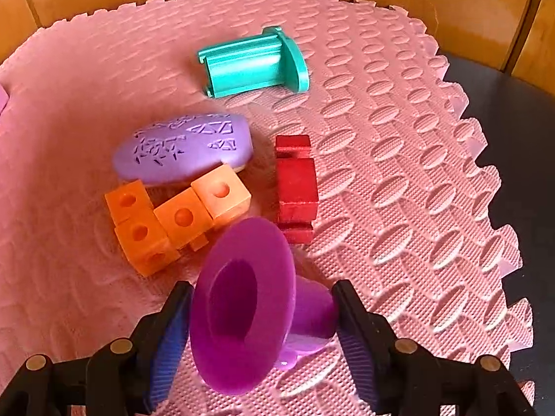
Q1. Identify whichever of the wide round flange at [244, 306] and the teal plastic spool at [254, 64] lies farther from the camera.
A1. teal plastic spool

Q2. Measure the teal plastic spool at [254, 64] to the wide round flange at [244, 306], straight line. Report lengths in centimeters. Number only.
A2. 14.3

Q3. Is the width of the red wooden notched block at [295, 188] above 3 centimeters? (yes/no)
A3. no

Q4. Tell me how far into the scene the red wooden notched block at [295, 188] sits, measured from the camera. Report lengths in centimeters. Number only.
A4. 11.6

